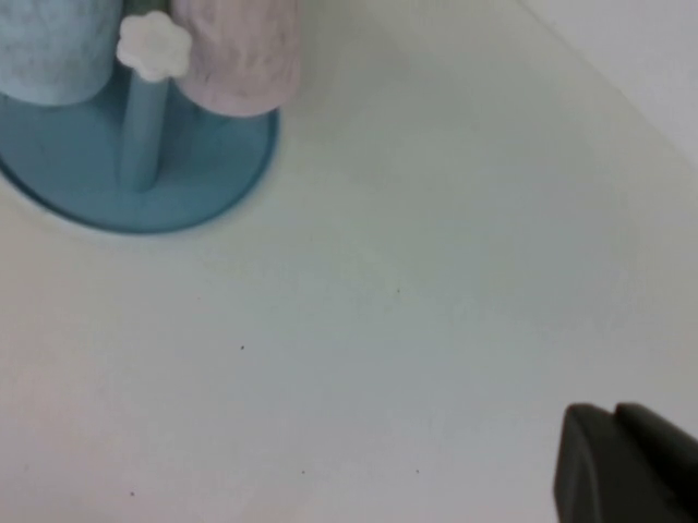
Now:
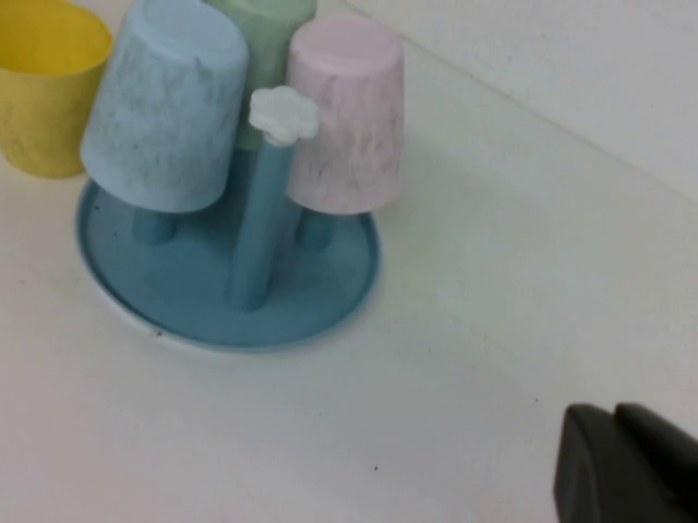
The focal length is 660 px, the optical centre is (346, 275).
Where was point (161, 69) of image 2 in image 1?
out of view
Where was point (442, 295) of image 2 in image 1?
[334, 183]
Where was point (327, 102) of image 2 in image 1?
[210, 18]
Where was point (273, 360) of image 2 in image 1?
[159, 243]
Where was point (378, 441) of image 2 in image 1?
[249, 324]
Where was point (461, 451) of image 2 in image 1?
[322, 335]
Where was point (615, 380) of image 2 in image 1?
[476, 275]
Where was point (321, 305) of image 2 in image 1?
[212, 190]
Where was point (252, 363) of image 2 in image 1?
[139, 245]
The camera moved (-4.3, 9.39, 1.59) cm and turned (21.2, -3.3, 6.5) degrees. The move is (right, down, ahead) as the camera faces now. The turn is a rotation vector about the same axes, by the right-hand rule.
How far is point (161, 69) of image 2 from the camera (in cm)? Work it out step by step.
Same point in image 1: out of view, so can't triangulate
Estimated depth ≈ 29.5 cm
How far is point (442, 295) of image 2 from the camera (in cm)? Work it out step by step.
Same point in image 1: (334, 183)
Lens distortion: small
Without the rotation = (334, 183) rotated by (-21.2, 3.3, -6.5) degrees = (376, 430)
Disparity in y = 430 − 295 = 135 px
Pixels from centre = 430 − 275 = 155 px
Depth = (focal length × move down − pixels from centre × move ahead) / disparity = (660 × 9.39 − 155 × 1.59) / 135 = (6197.4 − 246.45) / 135 = 5950.95 / 135 = 44.1 cm
